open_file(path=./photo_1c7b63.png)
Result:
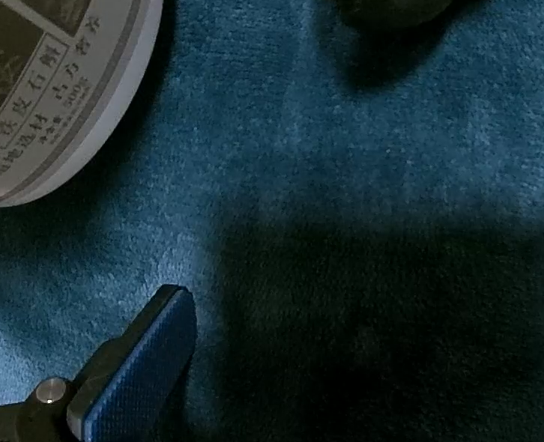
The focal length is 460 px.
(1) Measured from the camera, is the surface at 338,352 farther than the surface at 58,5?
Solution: yep
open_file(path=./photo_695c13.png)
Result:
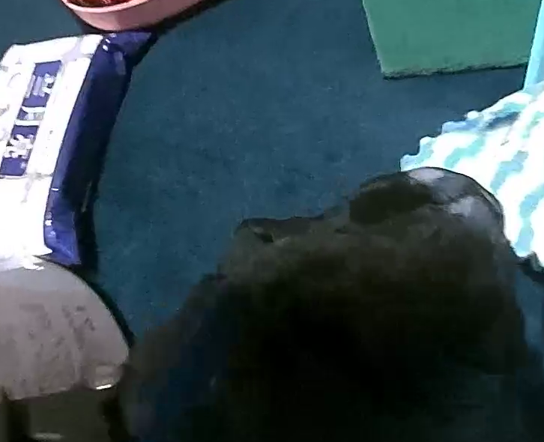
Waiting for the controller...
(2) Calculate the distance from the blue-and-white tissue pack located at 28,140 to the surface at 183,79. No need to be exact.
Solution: approx. 8 centimetres
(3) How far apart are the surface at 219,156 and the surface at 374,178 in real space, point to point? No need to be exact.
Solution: approx. 6 centimetres
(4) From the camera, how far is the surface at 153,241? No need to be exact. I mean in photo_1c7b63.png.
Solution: approx. 11 centimetres
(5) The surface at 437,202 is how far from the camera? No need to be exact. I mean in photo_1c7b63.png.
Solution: approx. 9 centimetres
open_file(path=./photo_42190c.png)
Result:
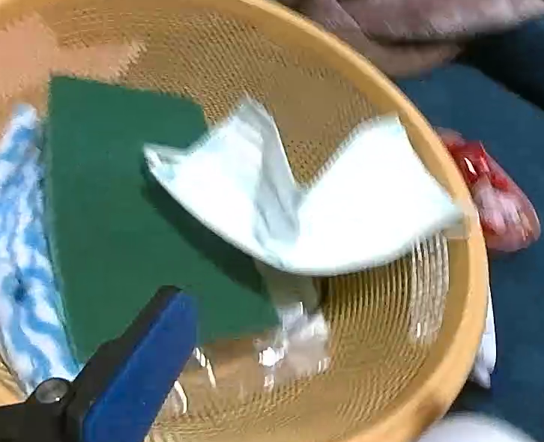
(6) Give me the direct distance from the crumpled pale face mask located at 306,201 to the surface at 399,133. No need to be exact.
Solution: approx. 8 centimetres
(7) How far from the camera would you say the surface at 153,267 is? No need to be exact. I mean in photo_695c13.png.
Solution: approx. 18 centimetres
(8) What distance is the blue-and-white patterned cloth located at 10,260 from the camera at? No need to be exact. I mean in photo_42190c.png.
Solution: approx. 18 centimetres
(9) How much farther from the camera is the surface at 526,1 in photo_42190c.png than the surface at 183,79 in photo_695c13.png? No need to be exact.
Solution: 35 centimetres
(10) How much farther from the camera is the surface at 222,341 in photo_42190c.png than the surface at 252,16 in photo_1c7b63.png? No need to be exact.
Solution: 9 centimetres
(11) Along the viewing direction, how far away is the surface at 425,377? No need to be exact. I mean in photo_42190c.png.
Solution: approx. 16 centimetres
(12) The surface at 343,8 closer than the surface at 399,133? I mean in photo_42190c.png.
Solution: nope
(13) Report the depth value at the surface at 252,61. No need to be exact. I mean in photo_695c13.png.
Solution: approx. 20 centimetres
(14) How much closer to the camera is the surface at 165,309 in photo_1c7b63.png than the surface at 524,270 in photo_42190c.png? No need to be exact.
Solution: 28 centimetres
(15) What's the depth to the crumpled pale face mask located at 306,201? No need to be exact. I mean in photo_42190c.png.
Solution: approx. 21 centimetres
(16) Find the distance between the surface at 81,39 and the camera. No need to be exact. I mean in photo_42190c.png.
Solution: approx. 23 centimetres
